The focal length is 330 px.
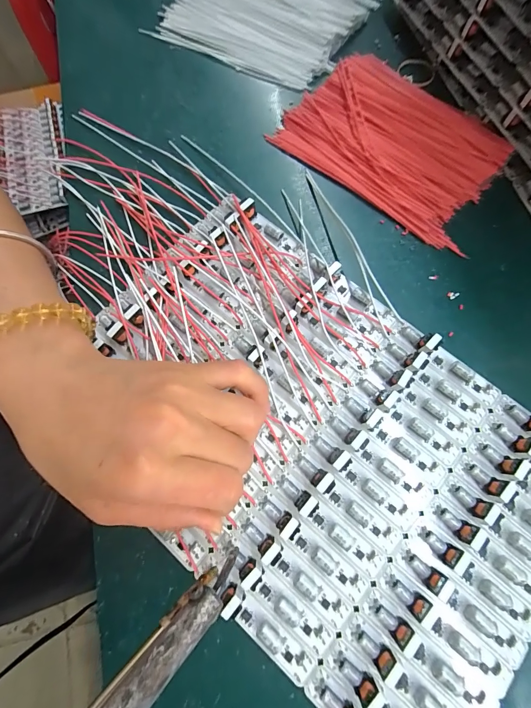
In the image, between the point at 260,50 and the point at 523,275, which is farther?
the point at 260,50

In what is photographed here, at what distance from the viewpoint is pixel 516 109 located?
234mm

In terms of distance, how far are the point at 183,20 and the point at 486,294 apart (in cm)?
34.2

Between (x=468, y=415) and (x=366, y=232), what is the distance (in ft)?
0.46

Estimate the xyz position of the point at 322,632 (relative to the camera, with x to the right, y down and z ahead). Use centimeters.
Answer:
(2.9, 14.2, 17.0)

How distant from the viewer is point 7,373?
156 mm

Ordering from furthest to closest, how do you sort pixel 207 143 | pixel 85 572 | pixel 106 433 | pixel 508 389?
1. pixel 85 572
2. pixel 207 143
3. pixel 508 389
4. pixel 106 433

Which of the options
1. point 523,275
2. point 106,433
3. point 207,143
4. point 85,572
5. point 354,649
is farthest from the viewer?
point 85,572

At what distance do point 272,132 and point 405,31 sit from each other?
15.6cm

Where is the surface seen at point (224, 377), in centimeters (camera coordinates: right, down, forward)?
(-2.1, 1.2, 16.8)

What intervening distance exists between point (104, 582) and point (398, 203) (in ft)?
0.98

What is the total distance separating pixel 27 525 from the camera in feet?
1.00

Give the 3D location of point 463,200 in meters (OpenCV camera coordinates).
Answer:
(0.140, -0.109, 0.236)

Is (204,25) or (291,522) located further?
(204,25)

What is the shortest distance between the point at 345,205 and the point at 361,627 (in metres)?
0.26

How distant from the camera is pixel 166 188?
9.58 inches

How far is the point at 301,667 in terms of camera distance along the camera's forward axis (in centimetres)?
16.6

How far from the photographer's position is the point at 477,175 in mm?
236

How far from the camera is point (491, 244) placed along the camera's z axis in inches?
9.26

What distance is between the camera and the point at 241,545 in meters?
0.18

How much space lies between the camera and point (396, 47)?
286mm

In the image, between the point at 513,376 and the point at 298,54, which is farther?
the point at 298,54

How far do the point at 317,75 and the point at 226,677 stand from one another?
1.359 ft
